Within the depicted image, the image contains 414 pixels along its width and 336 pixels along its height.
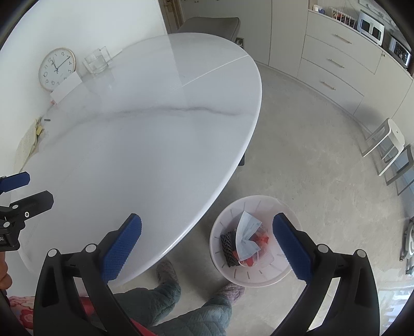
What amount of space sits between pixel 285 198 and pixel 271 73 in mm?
1536

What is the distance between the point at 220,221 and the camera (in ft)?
1.351

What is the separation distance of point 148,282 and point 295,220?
3.051 ft

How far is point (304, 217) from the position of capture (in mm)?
840

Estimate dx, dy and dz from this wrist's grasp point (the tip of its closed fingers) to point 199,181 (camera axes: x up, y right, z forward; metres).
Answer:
(0.022, -0.010, 0.089)

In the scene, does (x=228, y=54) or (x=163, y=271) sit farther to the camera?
(x=163, y=271)

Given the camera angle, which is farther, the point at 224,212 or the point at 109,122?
the point at 224,212

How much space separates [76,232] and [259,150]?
111.3cm

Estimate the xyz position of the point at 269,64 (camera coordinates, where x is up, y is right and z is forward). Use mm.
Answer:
(1336, 795, 1556)

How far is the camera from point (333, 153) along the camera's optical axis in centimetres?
100.4

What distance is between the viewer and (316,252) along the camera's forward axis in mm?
63

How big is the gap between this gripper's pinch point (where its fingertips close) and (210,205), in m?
0.075

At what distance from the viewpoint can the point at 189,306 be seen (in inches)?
26.97

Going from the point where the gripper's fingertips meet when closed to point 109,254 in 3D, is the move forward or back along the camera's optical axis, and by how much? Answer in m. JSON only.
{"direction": "back", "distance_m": 0.063}

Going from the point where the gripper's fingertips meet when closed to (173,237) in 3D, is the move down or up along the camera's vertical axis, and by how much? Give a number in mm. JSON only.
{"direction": "down", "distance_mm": 48}

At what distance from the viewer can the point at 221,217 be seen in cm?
40.8

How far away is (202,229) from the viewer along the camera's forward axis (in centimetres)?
89.8

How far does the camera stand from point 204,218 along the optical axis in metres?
0.928

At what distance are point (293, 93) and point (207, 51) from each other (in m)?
1.367

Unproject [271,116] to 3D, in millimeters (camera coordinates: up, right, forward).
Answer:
(464, 558, 1233)

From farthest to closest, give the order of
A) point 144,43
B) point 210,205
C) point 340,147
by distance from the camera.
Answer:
point 340,147 > point 144,43 > point 210,205

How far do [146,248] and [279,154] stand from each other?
1.089 m

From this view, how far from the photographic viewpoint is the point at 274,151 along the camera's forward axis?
107.5 centimetres

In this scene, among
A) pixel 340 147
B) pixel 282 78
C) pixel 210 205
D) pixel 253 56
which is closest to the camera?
pixel 210 205

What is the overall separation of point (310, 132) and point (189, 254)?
1.298 m

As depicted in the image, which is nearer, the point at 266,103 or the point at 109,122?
the point at 109,122

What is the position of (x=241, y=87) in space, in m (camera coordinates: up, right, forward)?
(0.178, 0.076, 0.304)
